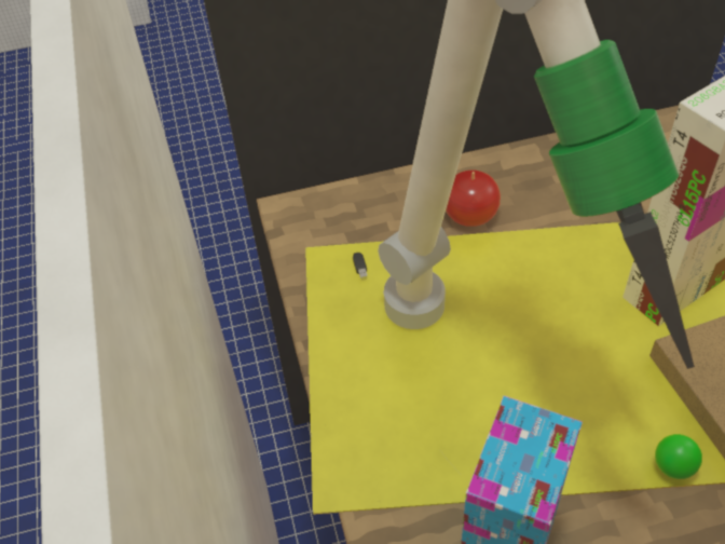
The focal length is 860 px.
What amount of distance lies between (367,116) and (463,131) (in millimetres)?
520

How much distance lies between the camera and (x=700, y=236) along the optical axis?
86.2 centimetres

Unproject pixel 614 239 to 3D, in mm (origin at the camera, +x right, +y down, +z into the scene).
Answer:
(304, -40, 1045)

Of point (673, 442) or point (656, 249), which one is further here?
point (673, 442)

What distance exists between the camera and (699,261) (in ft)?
2.972

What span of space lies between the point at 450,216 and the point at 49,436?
0.818 m

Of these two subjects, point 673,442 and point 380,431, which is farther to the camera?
point 380,431

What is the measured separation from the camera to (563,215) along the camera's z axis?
107.8 centimetres

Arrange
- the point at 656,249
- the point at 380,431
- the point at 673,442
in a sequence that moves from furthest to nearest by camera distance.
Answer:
the point at 380,431, the point at 673,442, the point at 656,249

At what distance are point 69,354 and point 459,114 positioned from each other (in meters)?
0.478

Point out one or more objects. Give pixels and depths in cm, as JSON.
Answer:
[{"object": "box", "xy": [519, 476], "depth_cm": 65.9}, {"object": "ball", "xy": [679, 457], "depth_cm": 81.3}, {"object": "plug", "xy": [359, 264], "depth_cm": 102.3}]

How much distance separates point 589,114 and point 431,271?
0.358 m

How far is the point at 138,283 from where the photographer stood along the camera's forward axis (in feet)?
1.488

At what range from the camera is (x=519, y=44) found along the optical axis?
3.980 feet

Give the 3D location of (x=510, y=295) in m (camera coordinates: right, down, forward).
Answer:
(0.171, 0.027, 0.997)

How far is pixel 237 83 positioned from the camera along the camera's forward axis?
1136mm

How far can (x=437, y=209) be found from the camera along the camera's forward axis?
823 mm

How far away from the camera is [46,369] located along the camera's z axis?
0.959 ft
